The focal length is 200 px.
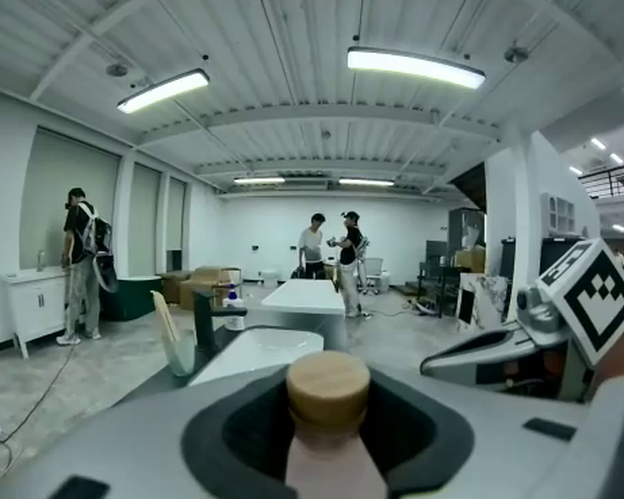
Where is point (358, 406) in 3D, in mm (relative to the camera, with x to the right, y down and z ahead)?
(19, 66, 70)

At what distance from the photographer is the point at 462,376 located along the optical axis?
0.128m

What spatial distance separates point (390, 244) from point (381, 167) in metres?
1.688

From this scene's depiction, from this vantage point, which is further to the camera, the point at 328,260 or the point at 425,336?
the point at 328,260

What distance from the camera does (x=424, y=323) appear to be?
2564 mm

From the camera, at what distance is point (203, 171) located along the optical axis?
13.226 ft

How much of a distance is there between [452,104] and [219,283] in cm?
406.0

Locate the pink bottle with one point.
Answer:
[332, 491]

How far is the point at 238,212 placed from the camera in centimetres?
472.8

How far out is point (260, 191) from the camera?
457.7 cm

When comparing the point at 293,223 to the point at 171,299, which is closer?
the point at 171,299

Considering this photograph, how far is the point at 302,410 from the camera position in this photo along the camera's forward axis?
2.77 inches

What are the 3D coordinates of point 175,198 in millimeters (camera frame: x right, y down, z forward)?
(-2829, -1098, 3796)

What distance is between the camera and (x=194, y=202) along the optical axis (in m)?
4.175

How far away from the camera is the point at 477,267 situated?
264.8 centimetres

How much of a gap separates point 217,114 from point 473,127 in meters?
3.363

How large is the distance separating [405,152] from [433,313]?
2836 mm

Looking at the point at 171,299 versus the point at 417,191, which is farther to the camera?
the point at 417,191
